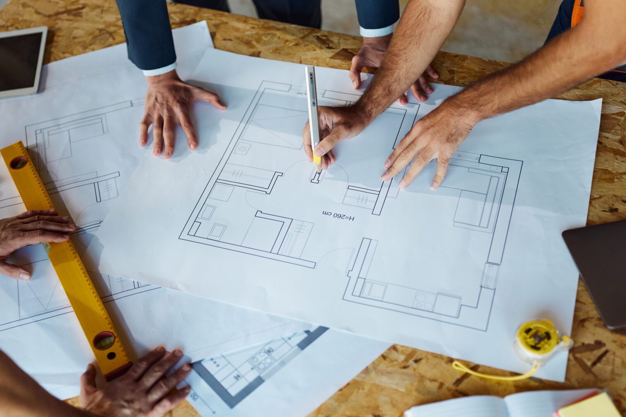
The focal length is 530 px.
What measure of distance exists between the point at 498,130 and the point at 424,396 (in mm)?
610

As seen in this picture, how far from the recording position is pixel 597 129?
1.17 metres

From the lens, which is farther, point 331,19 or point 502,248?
point 331,19

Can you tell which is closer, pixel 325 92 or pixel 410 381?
pixel 410 381

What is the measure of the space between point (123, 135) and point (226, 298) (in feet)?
1.80

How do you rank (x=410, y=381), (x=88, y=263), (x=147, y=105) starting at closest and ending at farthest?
(x=410, y=381) < (x=88, y=263) < (x=147, y=105)

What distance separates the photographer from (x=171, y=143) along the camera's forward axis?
1.22 meters

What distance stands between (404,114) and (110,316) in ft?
2.57

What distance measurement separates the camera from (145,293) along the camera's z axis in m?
1.02

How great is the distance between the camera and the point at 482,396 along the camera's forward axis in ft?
2.82

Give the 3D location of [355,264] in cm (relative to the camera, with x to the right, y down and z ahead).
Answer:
(8, 11, 101)

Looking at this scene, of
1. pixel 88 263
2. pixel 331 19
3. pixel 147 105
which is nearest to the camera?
pixel 88 263

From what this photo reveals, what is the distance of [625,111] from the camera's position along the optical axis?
1200mm

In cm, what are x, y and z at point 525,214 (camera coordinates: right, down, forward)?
(41, 1, 106)

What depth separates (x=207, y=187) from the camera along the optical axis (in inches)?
45.3

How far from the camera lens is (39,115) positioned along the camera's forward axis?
1.33 meters

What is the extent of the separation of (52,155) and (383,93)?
81 centimetres

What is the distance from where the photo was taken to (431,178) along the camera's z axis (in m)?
1.13

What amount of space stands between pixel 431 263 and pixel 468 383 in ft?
0.73

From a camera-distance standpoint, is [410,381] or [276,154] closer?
[410,381]

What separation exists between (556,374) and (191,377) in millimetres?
612

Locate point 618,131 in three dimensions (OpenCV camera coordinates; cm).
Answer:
(65, -16, 117)

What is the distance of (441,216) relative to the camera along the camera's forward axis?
106 centimetres
